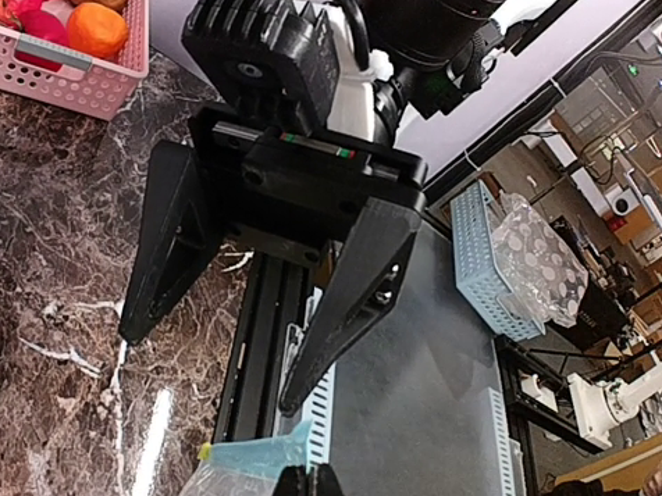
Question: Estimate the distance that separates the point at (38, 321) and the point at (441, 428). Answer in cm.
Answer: 49.8

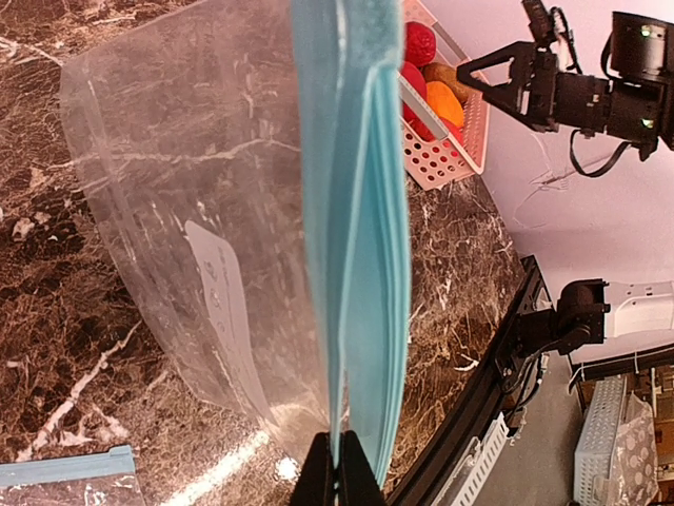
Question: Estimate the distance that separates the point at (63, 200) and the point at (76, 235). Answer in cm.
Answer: 2.6

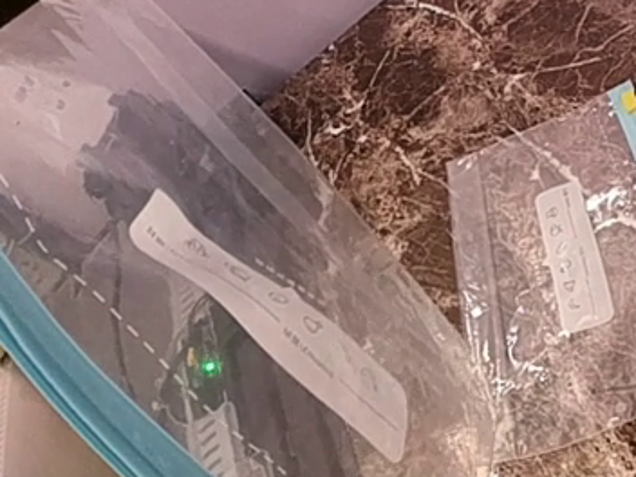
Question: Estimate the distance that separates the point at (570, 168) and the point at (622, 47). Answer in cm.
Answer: 9.7

